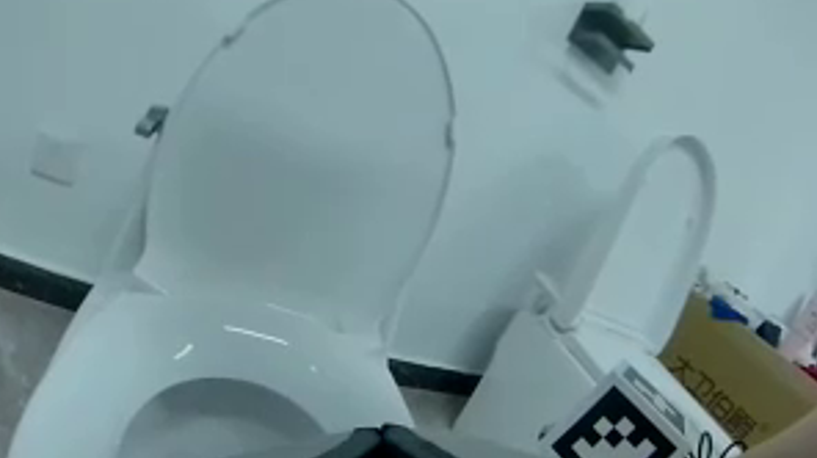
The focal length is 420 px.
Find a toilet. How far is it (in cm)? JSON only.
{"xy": [213, 343], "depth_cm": 41.1}
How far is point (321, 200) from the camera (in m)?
0.50
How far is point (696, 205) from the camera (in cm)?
90.6
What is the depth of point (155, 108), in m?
0.47
